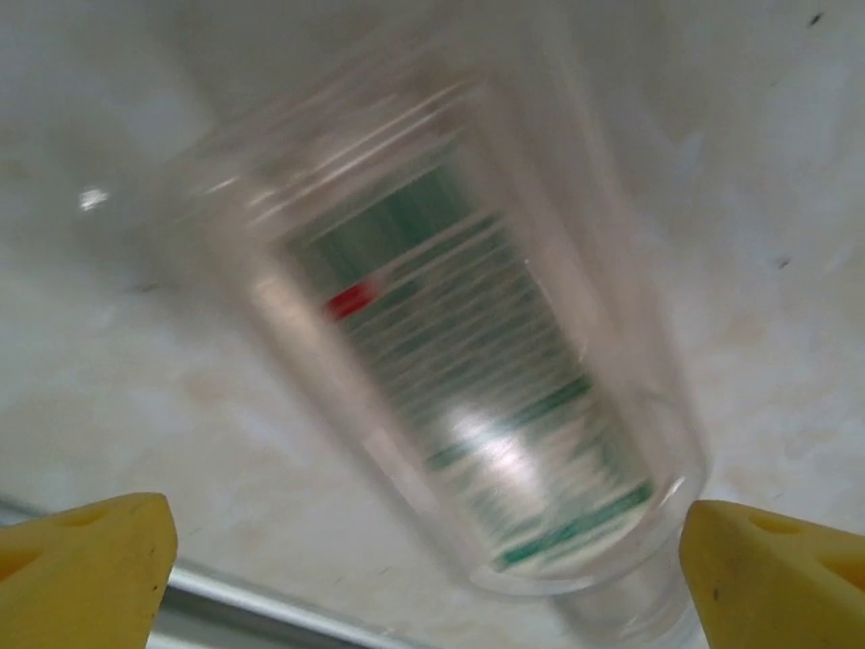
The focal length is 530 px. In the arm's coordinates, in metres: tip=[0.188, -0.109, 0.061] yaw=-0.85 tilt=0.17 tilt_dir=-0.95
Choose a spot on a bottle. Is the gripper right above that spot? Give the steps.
Bottle: at (415, 226)
Where the gripper would land: (394, 372)
Offset right in the image ≈ 0.006 m
Offset up in the image ≈ 0.039 m
Image right, in the arm's axes = (cos(yaw), sin(yaw)) = (cos(-0.85), sin(-0.85)) = (0.660, -0.751)
Image up, in the arm's axes = (-sin(yaw), cos(yaw)) = (0.751, 0.660)
Move = offset right * image right + offset up * image up = 0.006 * (0.660, -0.751) + 0.039 * (0.751, 0.660) = (0.033, 0.021) m
Target = tip + move = (0.188, -0.109) + (0.033, 0.021) = (0.221, -0.088) m
Distance to move = sqrt(0.033^2 + 0.021^2) = 0.039 m
Lined up (within 0.02 m)? 0.039 >= 0.02, so no
